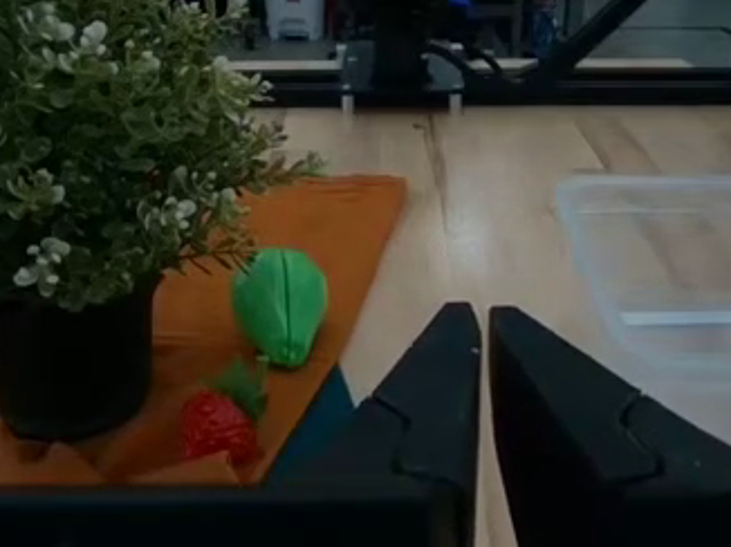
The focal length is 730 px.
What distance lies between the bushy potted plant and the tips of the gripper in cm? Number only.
17.4

